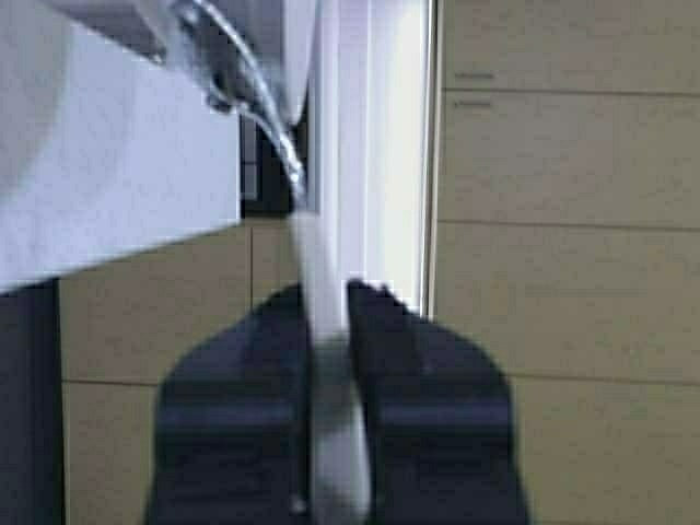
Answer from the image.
Distance of the point at (614,101) from camera < 0.6 m? no
Distance of the point at (666,21) from camera < 3 m? yes
Distance of the point at (642,28) from camera < 0.72 m? no
Distance of the point at (590,147) from camera < 2 m? yes
Distance of the point at (615,148) from camera < 3 m? yes
Distance of the point at (678,237) from camera < 1 m? no
I'm wondering how far the point at (614,101) is from the point at (642,28). [metres] 0.15 m
